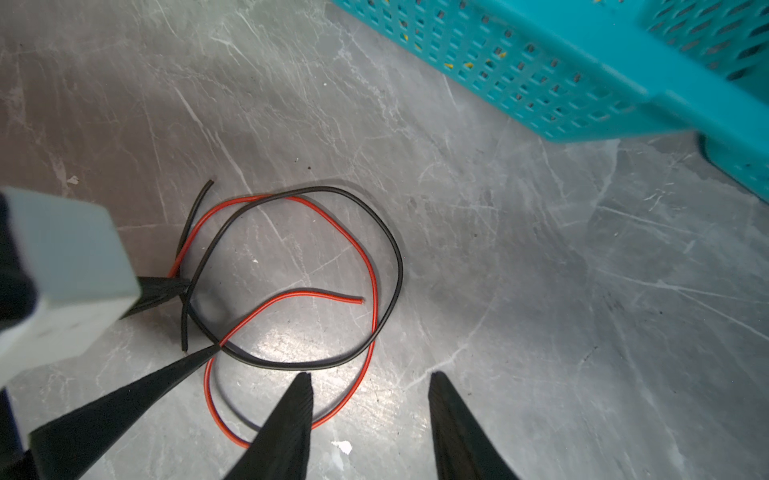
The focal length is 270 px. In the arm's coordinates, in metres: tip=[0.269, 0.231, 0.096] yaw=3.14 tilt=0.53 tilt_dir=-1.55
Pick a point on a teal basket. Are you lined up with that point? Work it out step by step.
Teal basket: pixel (594, 71)
Going straight down, the gripper lands at: (380, 325)
Error right in the image ≈ 0.066 m
Error up in the image ≈ 0.097 m
Image right, in the arm's axes = (cos(yaw), sin(yaw)) = (cos(3.14), sin(3.14)) = (-1.000, 0.002)
Image up, in the arm's axes = (-sin(yaw), cos(yaw)) = (-0.002, -1.000)
Move = error right × image right + error up × image up = 0.066 × (-1.000, 0.002) + 0.097 × (-0.002, -1.000) = (-0.066, -0.097) m
Target = tip + move = (0.269, 0.231) + (-0.066, -0.097) = (0.203, 0.134) m
Distance to move = √((-0.066)² + (-0.097)²) = 0.117 m
Lined up (within 0.02 m)? 0.117 ≥ 0.02, so no
